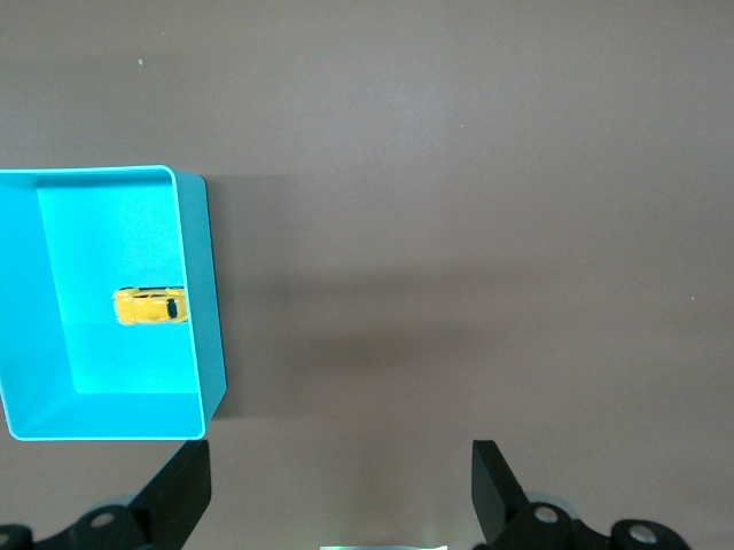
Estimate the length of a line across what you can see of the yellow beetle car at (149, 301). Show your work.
Actual span ≈ 4.4 cm
Edges: (149, 288), (151, 322)
Span in the image = √((151 − 149)² + (322 − 288)²) = 34 px
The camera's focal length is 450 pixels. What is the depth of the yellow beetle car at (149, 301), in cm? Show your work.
Distance from the camera = focal length × actual span / span in the image = 450 × 4.4 / 34 = 58.2 cm
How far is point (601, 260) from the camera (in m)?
0.560
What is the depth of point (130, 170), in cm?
47.8
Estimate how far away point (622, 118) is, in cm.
51.9
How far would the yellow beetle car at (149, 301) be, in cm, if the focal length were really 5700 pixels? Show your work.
Distance from the camera = focal length × actual span / span in the image = 5700 × 4.4 / 34 = 737.6 cm
